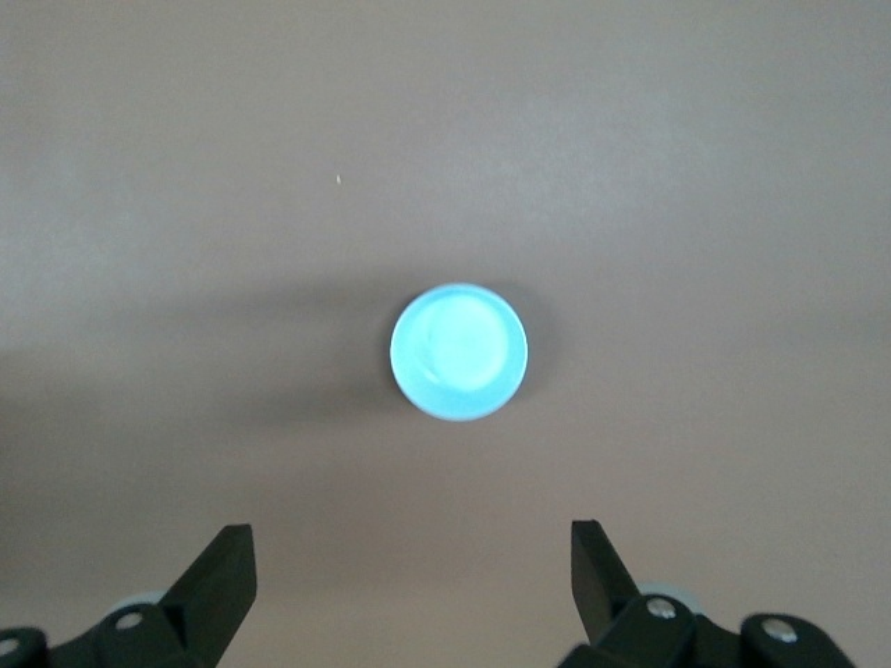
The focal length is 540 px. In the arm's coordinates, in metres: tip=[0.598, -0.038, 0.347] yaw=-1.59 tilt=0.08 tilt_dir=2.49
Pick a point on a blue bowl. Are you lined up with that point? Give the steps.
Blue bowl: at (460, 351)
Where the gripper would land: (451, 334)
Offset right in the image: about 0.008 m
Offset up in the image: about -0.017 m
Image right, in the arm's axes = (cos(yaw), sin(yaw)) = (cos(-1.59), sin(-1.59)) = (-0.019, -1.000)
Image up, in the arm's axes = (-sin(yaw), cos(yaw)) = (1.000, -0.019)
Move = offset right * image right + offset up * image up = 0.008 * (-0.019, -1.000) + (-0.017) * (1.000, -0.019) = (-0.017, -0.008) m
New position = tip + move = (0.598, -0.038) + (-0.017, -0.008) = (0.581, -0.046) m
Distance to move = sqrt((-0.017)^2 + (-0.008)^2) = 0.019 m
Lined up (within 0.02 m)? 0.019 < 0.02, so yes
